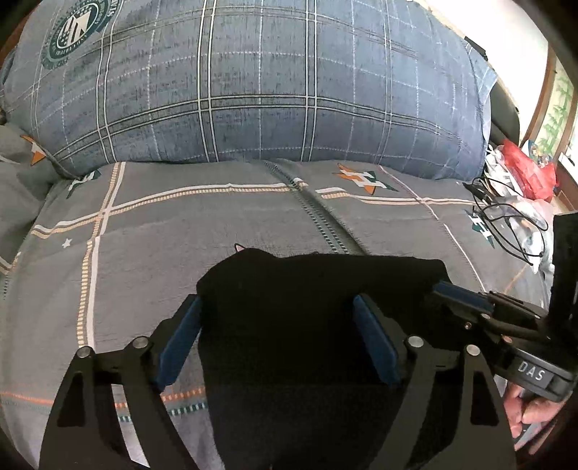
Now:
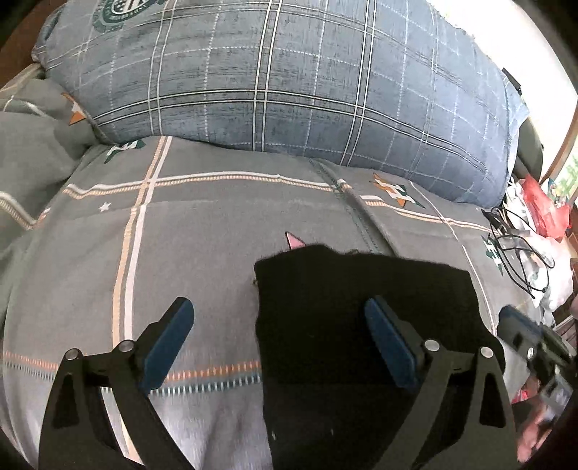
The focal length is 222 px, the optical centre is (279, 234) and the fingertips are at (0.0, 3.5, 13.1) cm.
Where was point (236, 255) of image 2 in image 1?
[188, 273]
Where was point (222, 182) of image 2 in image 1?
[172, 200]
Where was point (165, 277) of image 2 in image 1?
[122, 304]
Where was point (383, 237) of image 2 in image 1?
[345, 230]
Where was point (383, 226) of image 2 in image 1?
[343, 218]
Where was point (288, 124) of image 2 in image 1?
[238, 128]
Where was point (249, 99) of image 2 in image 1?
[193, 110]
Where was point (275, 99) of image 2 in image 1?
[220, 105]
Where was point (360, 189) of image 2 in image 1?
[320, 183]
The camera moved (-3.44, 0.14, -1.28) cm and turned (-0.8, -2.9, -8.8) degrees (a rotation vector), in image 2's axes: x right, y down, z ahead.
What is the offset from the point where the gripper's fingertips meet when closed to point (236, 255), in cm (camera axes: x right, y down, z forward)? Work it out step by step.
In image 1: (188, 273)
Lens distortion: too large to triangulate
Depth by eye ≈ 17.6 cm
Right of the camera = (x − centre x) × depth ÷ focal length = (236 − 279) × 17.6 ÷ 222 = -3.4 cm
Down from the camera = (y − centre y) × depth ÷ focal length = (255 − 234) × 17.6 ÷ 222 = 1.7 cm
Offset = (right, down, depth) − fingertips = (-3.4, 1.7, 17.6) − (0.0, 3.5, 13.1) = (-3.4, -1.8, 4.5) cm
Between the fingers? no
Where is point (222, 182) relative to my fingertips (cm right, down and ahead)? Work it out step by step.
In image 1: (172, 200)
Lens distortion: too large to triangulate
Depth by eye ≈ 23.6 cm
Right of the camera ≈ -6.3 cm
Down from the camera ≈ -5.8 cm
Offset = (right, down, depth) − fingertips = (-6.3, -5.8, 23.6) − (0.0, 3.5, 13.1) = (-6.3, -9.3, 10.5) cm
Between the fingers? no
